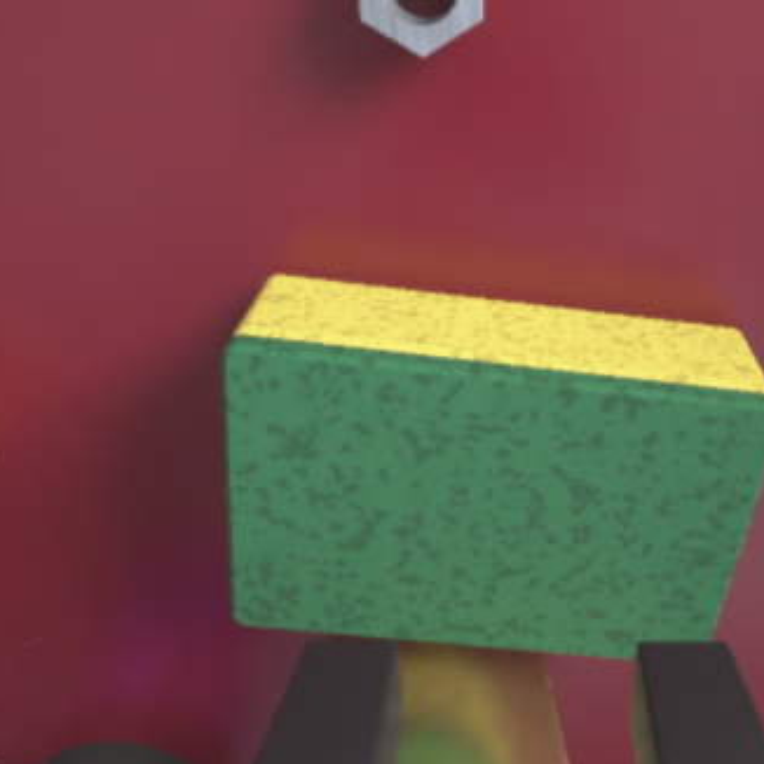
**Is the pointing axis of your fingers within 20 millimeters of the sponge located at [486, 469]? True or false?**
true

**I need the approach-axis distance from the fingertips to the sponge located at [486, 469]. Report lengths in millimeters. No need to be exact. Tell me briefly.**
The sponge located at [486, 469]: 61 millimeters.

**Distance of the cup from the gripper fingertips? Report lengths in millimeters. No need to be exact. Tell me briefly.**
My estimate: 79 millimeters.

